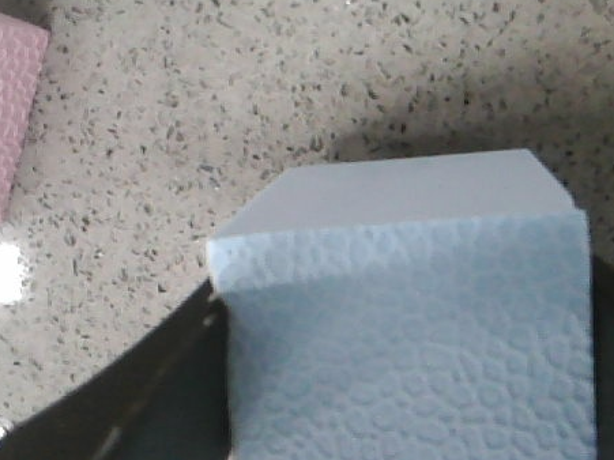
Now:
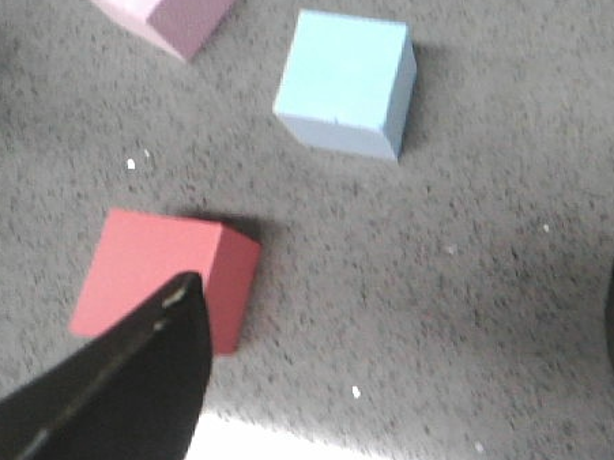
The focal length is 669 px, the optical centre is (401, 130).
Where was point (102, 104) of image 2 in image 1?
out of view
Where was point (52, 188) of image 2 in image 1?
out of view
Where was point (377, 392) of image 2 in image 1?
out of view
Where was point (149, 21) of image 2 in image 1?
out of view
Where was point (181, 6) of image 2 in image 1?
out of view
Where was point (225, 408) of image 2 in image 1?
out of view
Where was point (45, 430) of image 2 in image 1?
on the gripper
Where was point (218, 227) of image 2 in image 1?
out of view
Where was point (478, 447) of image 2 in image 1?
out of view
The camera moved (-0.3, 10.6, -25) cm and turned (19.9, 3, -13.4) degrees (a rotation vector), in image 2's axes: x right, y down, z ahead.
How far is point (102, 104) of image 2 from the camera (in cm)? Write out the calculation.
Same point in image 1: out of view, so can't triangulate
Estimated depth ≈ 42.4 cm
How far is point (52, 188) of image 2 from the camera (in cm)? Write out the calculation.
Same point in image 1: out of view, so can't triangulate
Estimated depth ≈ 40.9 cm
